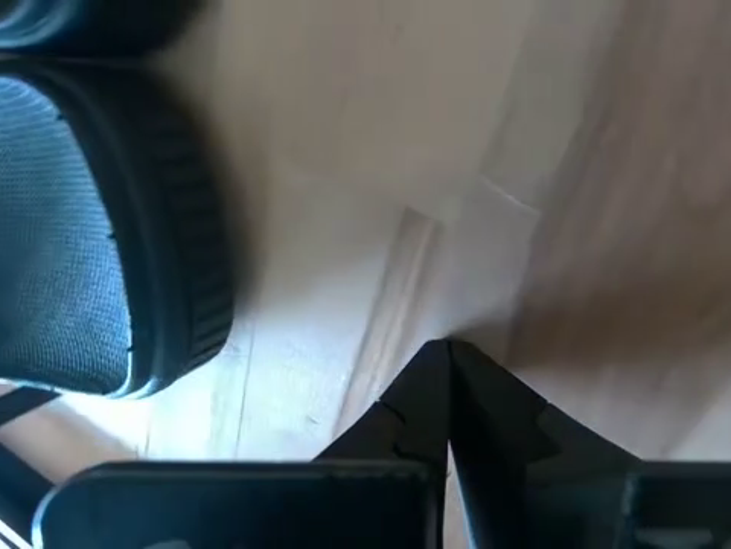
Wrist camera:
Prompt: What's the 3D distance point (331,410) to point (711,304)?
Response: about 88 mm

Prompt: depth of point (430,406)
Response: about 72 mm

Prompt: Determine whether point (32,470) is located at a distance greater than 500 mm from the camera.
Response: no

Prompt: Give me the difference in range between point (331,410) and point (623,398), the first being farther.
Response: about 38 mm

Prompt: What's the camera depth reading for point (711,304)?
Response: about 77 mm

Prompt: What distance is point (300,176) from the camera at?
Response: about 110 mm

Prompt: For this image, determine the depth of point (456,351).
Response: about 97 mm

